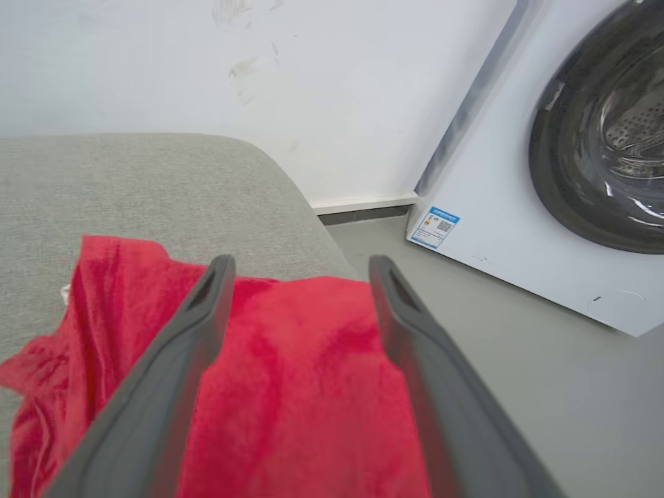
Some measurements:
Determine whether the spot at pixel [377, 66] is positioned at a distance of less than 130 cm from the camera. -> Yes
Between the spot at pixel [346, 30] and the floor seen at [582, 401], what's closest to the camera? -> spot at pixel [346, 30]
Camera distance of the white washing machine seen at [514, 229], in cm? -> 79
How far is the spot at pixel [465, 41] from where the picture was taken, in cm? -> 64
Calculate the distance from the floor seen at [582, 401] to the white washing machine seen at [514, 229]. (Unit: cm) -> 39
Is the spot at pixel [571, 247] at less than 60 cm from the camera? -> No
